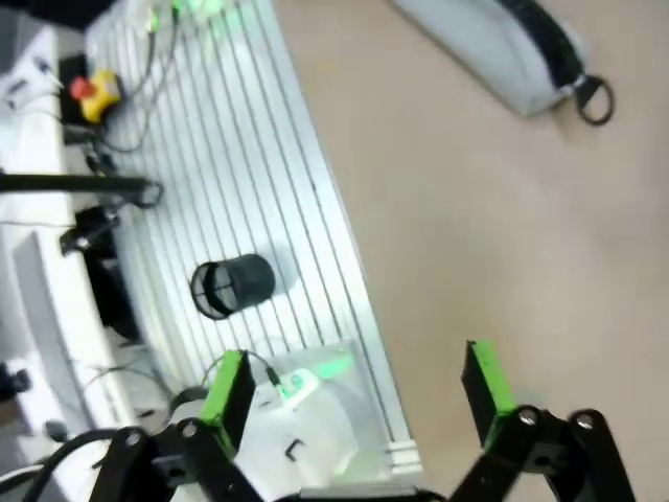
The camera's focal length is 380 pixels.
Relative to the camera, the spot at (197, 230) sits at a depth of 60.3 cm.
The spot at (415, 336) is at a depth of 36.2 cm.
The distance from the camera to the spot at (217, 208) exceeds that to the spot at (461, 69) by 27.0 cm.
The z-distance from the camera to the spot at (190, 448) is 8.7 cm.
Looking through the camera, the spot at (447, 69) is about 31.9 cm away.
